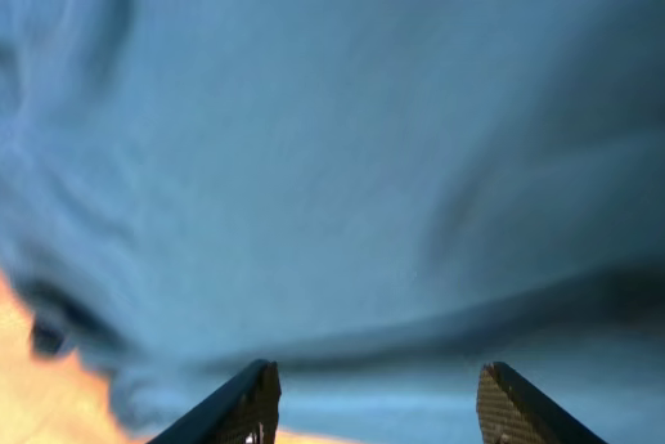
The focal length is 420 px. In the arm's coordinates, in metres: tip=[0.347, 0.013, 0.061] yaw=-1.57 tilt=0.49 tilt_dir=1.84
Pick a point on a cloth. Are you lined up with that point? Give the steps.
Cloth: at (382, 193)
Where the gripper would land: (467, 237)
Error right in the picture ≈ -0.033 m
Error up in the picture ≈ 0.009 m
Picture right, in the arm's axes = (cos(yaw), sin(yaw)) = (cos(-1.57), sin(-1.57)) = (0.001, -1.000)
Picture up, in the arm's axes = (-sin(yaw), cos(yaw)) = (1.000, 0.001)
Move = error right × picture right + error up × picture up = -0.033 × (0.001, -1.000) + 0.009 × (1.000, 0.001) = (0.009, 0.033) m
Target = tip + move = (0.347, 0.013) + (0.009, 0.033) = (0.356, 0.046) m
Length of the move = √(0.009² + 0.033²) = 0.034 m
Lined up (within 0.02 m)? 0.034 ≥ 0.02, so no
